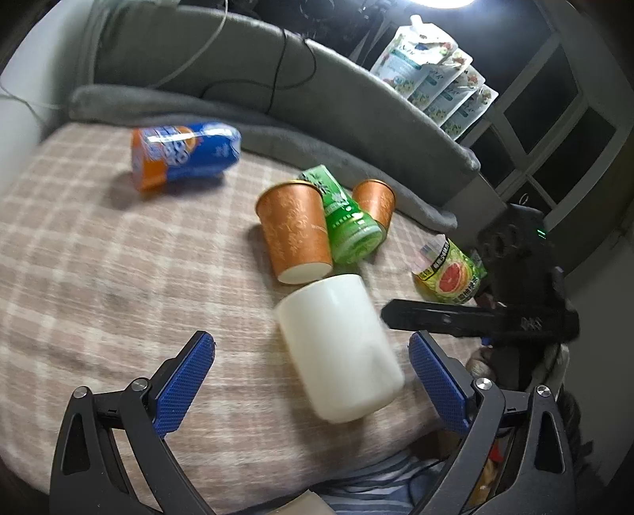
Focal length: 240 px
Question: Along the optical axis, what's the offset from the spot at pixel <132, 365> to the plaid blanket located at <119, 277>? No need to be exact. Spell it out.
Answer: three centimetres

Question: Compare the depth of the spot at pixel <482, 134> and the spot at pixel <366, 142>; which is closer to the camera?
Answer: the spot at pixel <366, 142>

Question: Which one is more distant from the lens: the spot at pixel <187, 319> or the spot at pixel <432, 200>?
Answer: the spot at pixel <432, 200>

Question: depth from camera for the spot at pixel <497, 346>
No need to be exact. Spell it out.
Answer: fifteen centimetres

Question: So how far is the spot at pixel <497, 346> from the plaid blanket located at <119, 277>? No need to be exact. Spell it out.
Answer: thirty-one centimetres

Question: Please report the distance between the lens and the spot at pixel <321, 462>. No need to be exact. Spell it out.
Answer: fourteen centimetres

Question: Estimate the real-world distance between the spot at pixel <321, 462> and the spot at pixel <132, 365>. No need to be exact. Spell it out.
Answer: sixteen centimetres

